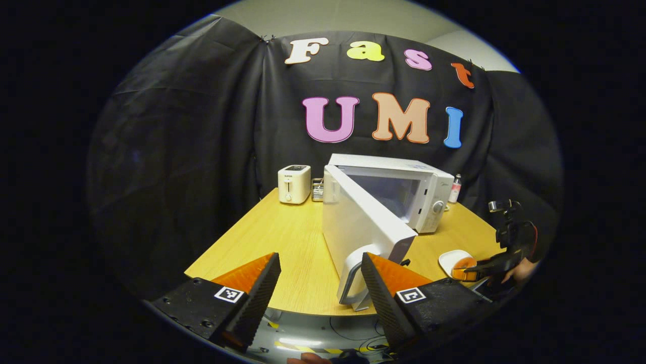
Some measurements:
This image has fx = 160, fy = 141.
Operator: Please tell me the depth of the small rack seen at <317, 189> as seen from the camera. (Unit: mm)
Robot: 759 millimeters
Operator: hey which is further back, the white toaster seen at <294, 183> or the white microwave seen at <426, 197>
Robot: the white toaster
Operator: What's the as-the-crow-flies distance from the white microwave seen at <426, 197> to the surface at <295, 71> in mm?
Robot: 983 millimeters
Operator: What depth would a depth sensor at the camera report for the surface at <371, 211> in mm?
Robot: 195 millimeters
Operator: Which of these is closer to the viewer: the surface at <237, 141> or the surface at <220, 133>?
Robot: the surface at <220, 133>
